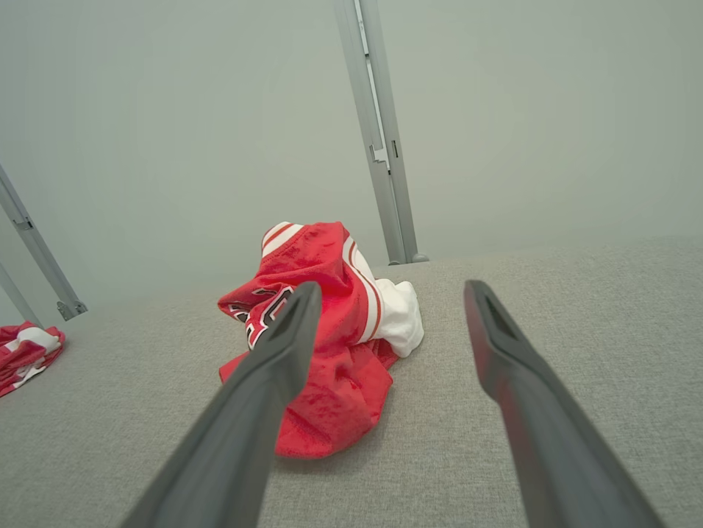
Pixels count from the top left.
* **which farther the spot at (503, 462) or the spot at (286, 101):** the spot at (286, 101)
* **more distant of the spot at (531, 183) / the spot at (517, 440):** the spot at (531, 183)
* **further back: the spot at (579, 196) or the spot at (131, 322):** the spot at (579, 196)
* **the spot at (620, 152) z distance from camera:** 639 millimetres
